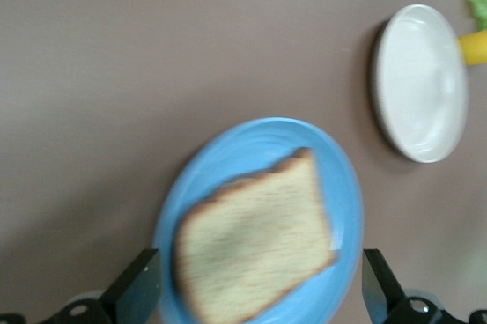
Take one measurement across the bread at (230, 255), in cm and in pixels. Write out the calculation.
True size ≈ 14.2 cm
Edges: (177, 287), (322, 202)
Size in pixels = √((322 − 177)² + (287 − 202)²) = 168 px
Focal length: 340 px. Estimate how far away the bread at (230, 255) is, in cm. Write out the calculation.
Distance from the camera = focal length × true size ÷ size in pixels = 340 × 14.2 ÷ 168 = 28.7 cm
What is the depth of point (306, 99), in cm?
34.7
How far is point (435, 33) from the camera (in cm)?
47.2
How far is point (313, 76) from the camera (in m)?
0.353
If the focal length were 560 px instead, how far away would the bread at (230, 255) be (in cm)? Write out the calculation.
Distance from the camera = focal length × true size ÷ size in pixels = 560 × 14.2 ÷ 168 = 47.3 cm
